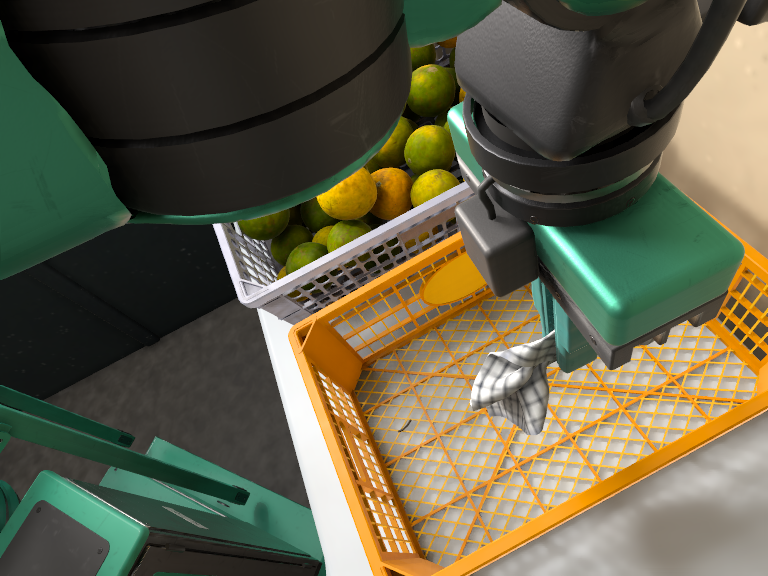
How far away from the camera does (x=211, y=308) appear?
1779mm

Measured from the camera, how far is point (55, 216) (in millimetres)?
87

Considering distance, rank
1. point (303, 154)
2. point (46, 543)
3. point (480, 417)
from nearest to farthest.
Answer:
1. point (303, 154)
2. point (480, 417)
3. point (46, 543)

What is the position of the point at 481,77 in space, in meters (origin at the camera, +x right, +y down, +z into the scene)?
(0.032, -0.068, 0.161)

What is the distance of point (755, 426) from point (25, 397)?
4.130ft

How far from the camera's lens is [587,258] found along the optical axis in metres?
0.170

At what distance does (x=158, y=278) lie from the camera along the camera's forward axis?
159.0 centimetres

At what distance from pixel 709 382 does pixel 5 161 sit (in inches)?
23.35

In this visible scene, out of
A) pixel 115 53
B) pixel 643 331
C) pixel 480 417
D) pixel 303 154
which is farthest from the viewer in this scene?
pixel 480 417

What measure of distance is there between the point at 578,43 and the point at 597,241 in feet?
0.234

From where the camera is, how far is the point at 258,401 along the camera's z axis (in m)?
1.536

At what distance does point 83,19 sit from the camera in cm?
6.7

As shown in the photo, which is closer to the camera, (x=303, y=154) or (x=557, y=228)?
(x=303, y=154)

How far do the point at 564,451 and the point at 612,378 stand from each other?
9.6 cm

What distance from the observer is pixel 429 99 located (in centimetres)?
66.8

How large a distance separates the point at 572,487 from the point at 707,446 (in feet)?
0.437

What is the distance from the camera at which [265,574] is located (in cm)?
82.7

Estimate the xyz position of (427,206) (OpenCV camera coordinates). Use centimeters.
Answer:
(4.8, -9.0, 55.3)

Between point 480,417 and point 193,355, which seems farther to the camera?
point 193,355

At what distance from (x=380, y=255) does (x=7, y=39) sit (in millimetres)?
575

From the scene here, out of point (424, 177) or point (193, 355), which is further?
point (193, 355)

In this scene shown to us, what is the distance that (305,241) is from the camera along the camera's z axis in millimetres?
686

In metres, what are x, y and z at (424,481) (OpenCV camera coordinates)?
(0.044, 0.211, 0.543)
